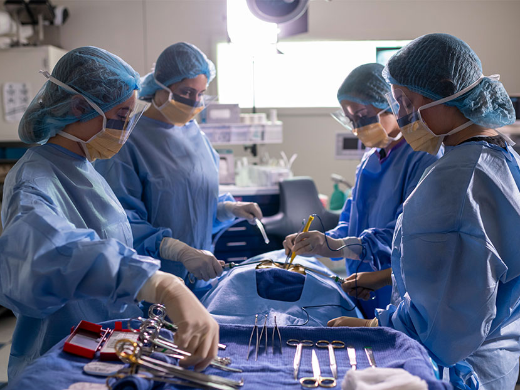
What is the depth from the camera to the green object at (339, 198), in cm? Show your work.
Edge pixels: (338, 184), (332, 210)
Physical span across the line of sight ≈ 18.0 cm
Span in pixels = √((338 - 332)² + (210 - 184)²) = 27 px
Focal length ≈ 520 px
Depth = focal length × physical span / span in pixels = 520 × 18.0 / 27 = 346.7 cm
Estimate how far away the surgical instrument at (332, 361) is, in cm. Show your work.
Edge pixels: (316, 341), (337, 378)
Physical span across the line of sight ≈ 9.1 cm
Span in pixels = √((337 - 316)² + (378 - 341)²) = 43 px
Depth = focal length × physical span / span in pixels = 520 × 9.1 / 43 = 110.0 cm
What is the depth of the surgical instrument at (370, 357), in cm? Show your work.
Edge pixels: (367, 347), (374, 367)
Physical span across the line of sight ≈ 4.4 cm
Span in pixels = √((374 - 367)² + (367 - 347)²) = 21 px
Depth = focal length × physical span / span in pixels = 520 × 4.4 / 21 = 109.0 cm
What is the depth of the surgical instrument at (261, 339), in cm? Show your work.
Edge pixels: (266, 314), (256, 360)
Physical span across the line of sight ≈ 10.5 cm
Span in pixels = √((266 - 256)² + (360 - 314)²) = 47 px
Depth = focal length × physical span / span in pixels = 520 × 10.5 / 47 = 116.2 cm
